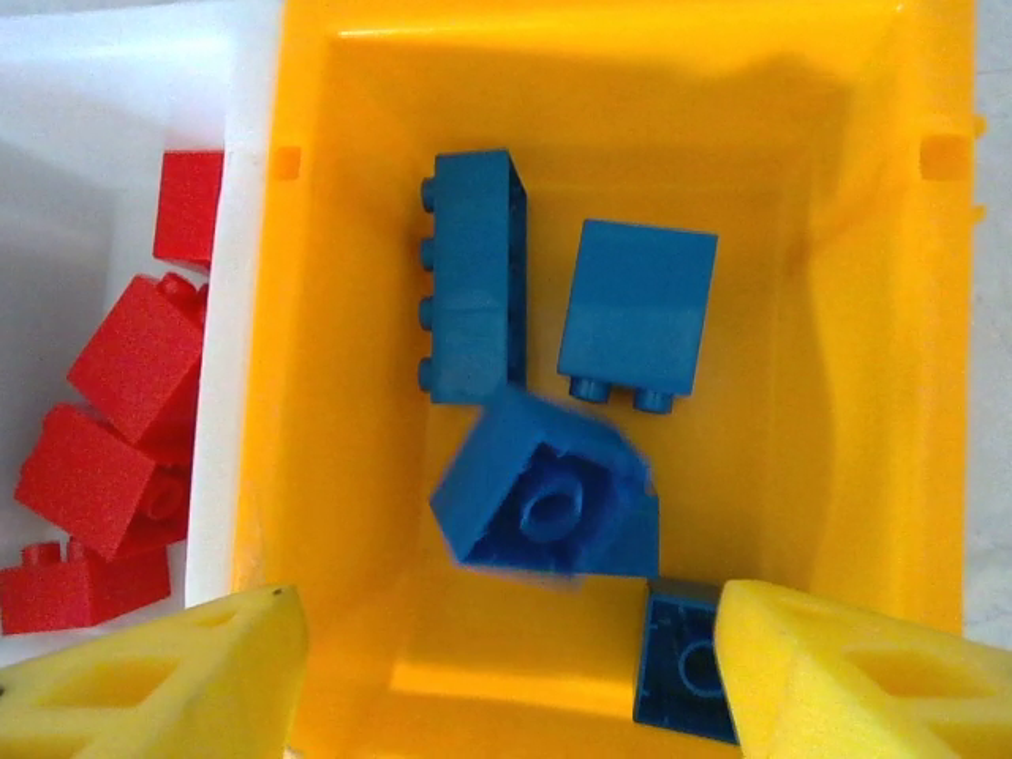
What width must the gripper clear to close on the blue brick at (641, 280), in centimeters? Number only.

3.1

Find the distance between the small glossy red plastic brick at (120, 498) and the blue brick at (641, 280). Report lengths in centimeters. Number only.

15.3

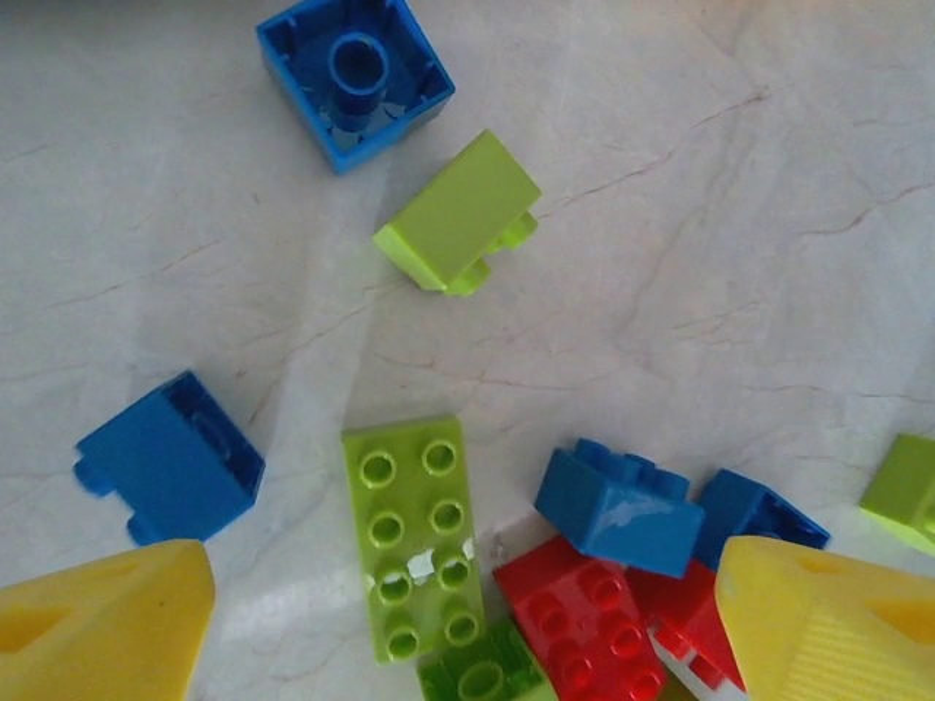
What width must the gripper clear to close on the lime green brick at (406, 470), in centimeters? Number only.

3.0

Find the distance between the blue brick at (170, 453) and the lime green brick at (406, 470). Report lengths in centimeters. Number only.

5.7

